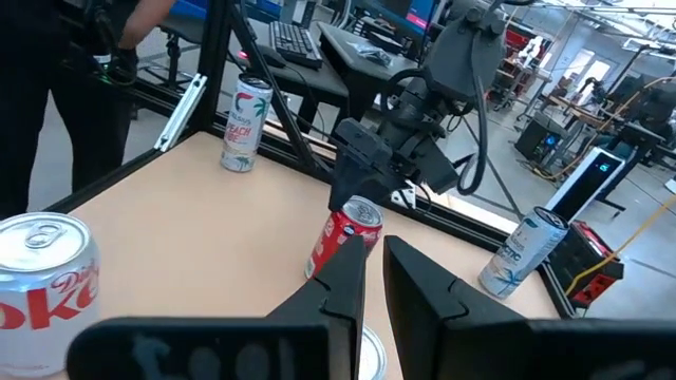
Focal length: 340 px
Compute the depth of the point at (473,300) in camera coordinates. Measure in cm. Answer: about 6.5 centimetres
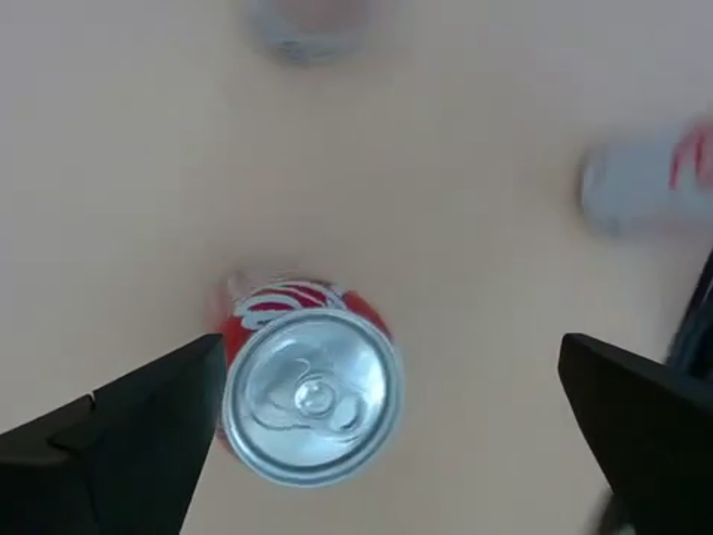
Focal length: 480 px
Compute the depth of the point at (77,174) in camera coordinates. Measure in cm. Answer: about 21.6 centimetres
